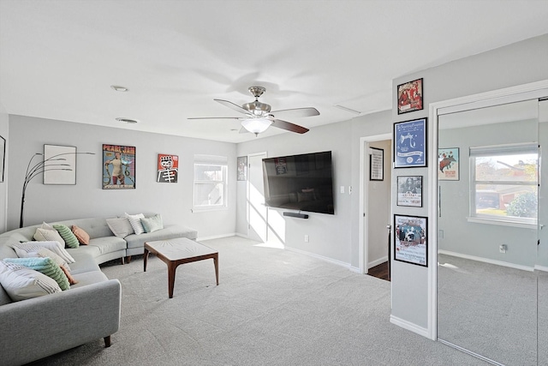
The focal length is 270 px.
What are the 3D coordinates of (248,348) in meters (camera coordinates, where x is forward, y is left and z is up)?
(2.28, 0.21, -1.39)

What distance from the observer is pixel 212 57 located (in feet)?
7.27

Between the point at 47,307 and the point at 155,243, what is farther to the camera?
the point at 155,243

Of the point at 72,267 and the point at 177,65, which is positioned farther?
the point at 72,267

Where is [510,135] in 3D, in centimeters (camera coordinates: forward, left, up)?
(212, -185, 38)

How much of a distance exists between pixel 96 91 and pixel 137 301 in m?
2.43

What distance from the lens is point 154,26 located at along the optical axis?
1.78 metres

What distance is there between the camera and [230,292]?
3395 mm

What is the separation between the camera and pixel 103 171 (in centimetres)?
498

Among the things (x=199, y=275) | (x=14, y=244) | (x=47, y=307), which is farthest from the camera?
(x=199, y=275)

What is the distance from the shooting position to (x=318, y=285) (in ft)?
12.0

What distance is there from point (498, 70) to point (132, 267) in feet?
16.6

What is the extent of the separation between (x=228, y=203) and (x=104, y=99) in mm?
3893

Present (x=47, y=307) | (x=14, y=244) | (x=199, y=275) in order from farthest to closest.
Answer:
1. (x=199, y=275)
2. (x=14, y=244)
3. (x=47, y=307)

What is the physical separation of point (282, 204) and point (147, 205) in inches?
109

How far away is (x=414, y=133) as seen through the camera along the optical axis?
2.52 m

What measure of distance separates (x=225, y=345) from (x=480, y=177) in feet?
8.51

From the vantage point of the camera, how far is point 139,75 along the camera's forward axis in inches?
102

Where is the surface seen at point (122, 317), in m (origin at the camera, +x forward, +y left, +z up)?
(2.76, 1.54, -1.37)

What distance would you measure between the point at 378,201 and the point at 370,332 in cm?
244

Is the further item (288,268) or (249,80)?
(288,268)

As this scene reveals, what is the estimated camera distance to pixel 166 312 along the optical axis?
113 inches

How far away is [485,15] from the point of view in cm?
167
